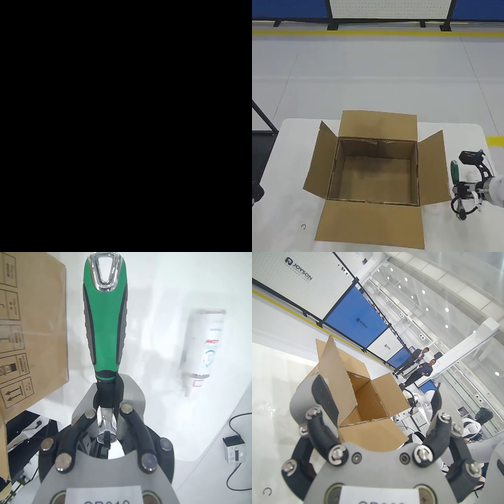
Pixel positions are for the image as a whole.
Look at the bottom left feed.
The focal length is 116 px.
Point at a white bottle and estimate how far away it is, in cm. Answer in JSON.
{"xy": [202, 347], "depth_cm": 16.6}
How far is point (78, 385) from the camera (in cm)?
29.9
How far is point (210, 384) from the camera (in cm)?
21.1
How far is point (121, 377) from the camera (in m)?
0.105
